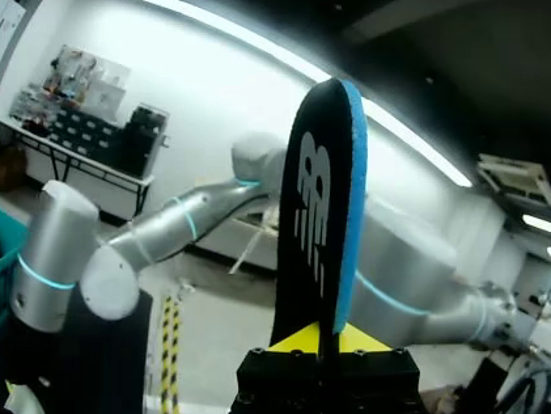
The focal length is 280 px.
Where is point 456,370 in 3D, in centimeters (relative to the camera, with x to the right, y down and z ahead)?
(215.2, 207.0, 245.8)

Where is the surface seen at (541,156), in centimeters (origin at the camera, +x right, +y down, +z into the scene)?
(320.2, -69.8, 218.3)

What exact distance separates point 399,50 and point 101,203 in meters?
3.911

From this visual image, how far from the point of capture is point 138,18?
93.20 inches

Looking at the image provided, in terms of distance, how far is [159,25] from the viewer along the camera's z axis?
2.451m

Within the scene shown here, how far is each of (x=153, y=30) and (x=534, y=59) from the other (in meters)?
3.888

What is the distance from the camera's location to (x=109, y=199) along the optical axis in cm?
282.0

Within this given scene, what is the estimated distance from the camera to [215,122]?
2.879m

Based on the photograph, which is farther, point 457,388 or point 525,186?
point 525,186

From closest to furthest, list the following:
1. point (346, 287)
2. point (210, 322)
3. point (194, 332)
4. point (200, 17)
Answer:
point (346, 287) → point (194, 332) → point (210, 322) → point (200, 17)

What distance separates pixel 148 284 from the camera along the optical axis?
217.8 centimetres

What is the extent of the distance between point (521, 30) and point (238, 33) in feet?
8.802

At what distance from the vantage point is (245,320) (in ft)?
7.634

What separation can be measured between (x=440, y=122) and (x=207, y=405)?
4022 mm

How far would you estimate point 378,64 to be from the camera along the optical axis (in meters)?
2.862

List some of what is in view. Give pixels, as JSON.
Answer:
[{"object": "insole", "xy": [314, 212]}]

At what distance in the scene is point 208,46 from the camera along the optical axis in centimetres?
266.2

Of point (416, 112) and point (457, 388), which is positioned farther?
point (416, 112)
